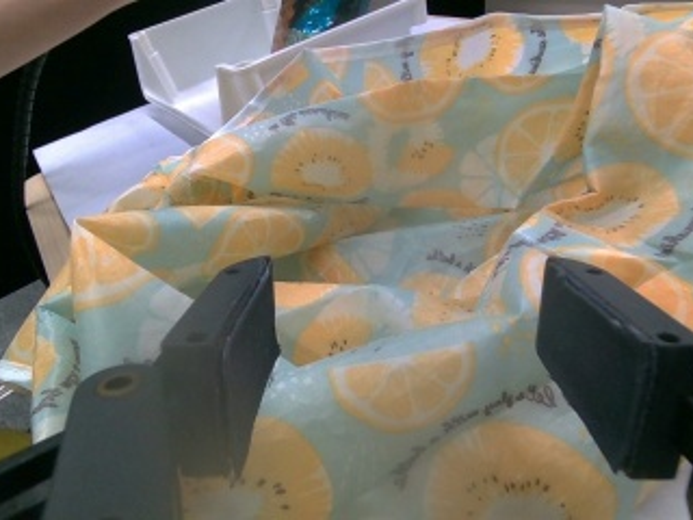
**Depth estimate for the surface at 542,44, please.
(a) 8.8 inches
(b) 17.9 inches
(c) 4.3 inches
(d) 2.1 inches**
(a) 8.8 inches

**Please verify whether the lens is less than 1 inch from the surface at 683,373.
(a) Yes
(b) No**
(b) No

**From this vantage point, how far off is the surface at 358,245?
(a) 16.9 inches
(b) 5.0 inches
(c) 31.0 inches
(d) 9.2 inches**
(d) 9.2 inches

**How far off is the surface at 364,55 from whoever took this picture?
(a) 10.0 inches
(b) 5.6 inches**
(a) 10.0 inches

